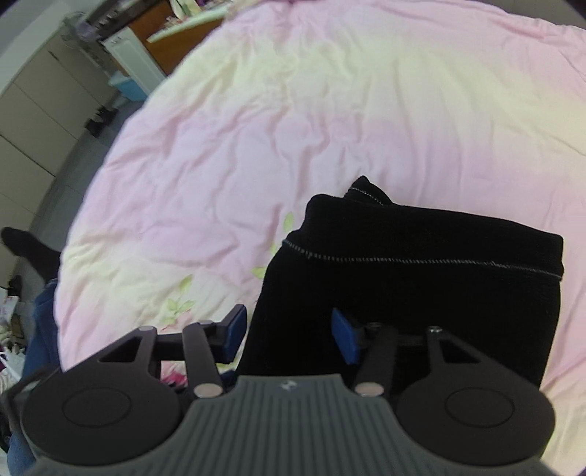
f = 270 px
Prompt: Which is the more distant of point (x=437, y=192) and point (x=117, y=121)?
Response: My answer is point (x=117, y=121).

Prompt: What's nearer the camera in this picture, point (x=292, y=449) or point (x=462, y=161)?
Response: That's point (x=292, y=449).

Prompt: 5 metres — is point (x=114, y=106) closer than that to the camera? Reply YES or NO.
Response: YES

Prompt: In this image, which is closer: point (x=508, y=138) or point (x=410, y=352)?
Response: Point (x=410, y=352) is the nearer one.

